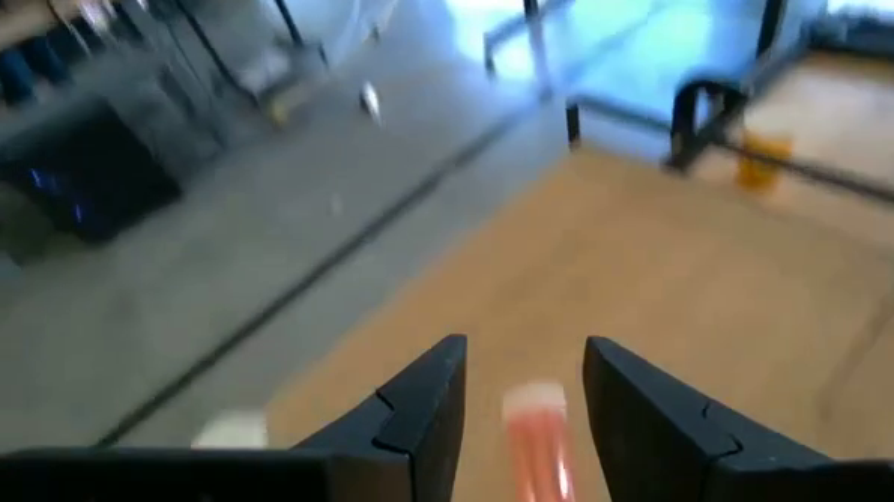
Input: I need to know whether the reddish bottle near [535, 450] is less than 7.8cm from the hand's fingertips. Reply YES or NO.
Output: NO
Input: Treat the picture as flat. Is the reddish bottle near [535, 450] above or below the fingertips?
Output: below
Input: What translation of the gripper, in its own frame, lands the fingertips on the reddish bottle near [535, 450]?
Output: right by 1.2cm, then down by 8.7cm, then forward by 7.5cm
